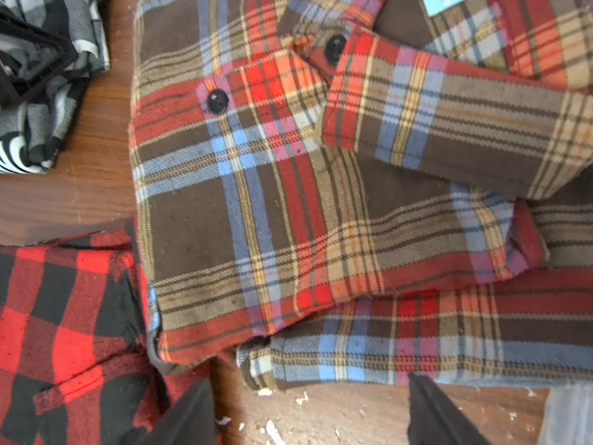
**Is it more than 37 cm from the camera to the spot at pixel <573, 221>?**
no

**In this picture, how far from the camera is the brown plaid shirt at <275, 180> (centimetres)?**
I'd estimate 19.0 cm.

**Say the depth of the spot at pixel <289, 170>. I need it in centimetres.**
The depth is 18.9 cm.

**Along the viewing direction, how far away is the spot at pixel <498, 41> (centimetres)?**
Estimated at 15.8 cm.

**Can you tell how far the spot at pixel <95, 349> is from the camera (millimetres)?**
Looks like 236 mm.

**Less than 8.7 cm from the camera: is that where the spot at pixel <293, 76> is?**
no

